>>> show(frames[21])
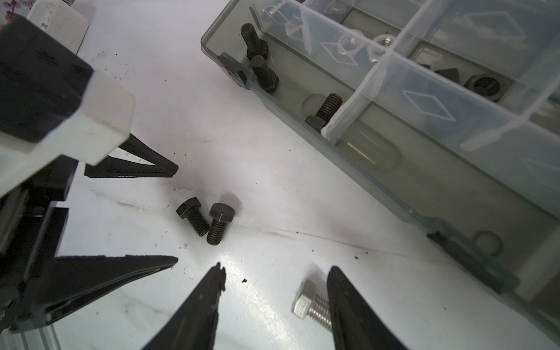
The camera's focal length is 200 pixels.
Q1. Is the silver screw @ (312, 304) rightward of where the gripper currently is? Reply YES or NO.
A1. YES.

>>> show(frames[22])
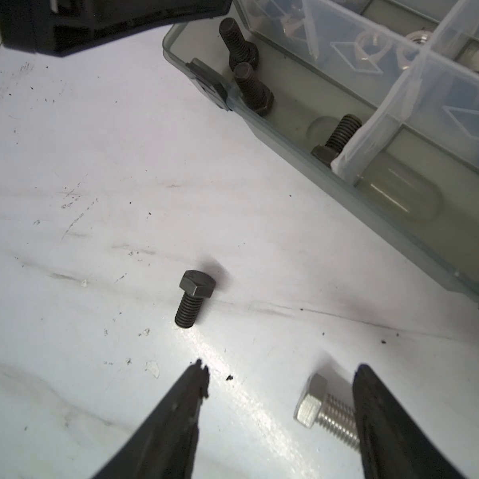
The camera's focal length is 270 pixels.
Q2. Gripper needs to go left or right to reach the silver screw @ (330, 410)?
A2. right

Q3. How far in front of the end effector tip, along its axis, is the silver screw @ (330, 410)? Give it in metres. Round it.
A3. 0.02

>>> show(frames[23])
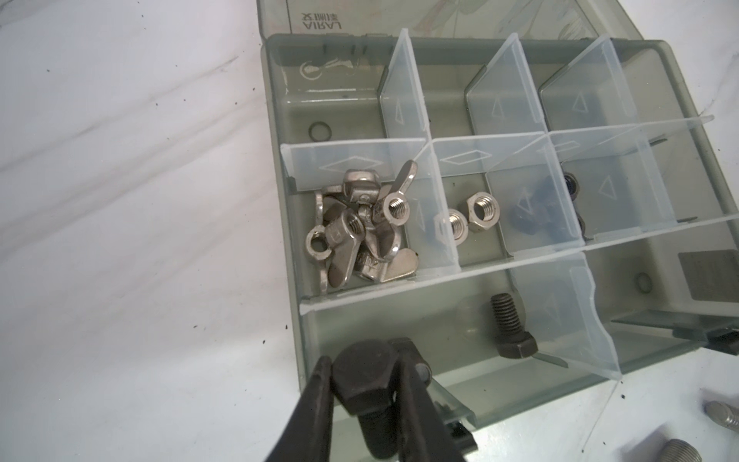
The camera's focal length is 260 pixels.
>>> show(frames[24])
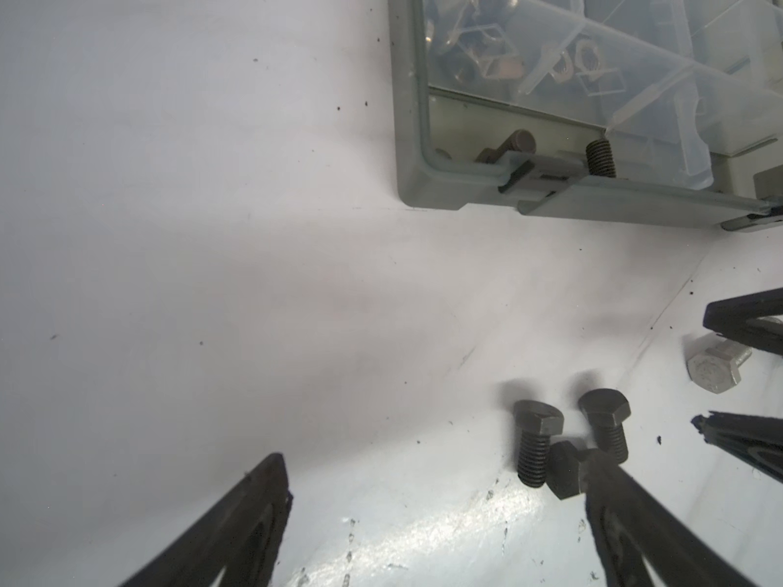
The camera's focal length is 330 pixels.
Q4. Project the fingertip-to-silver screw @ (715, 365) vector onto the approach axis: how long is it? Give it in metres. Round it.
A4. 0.10

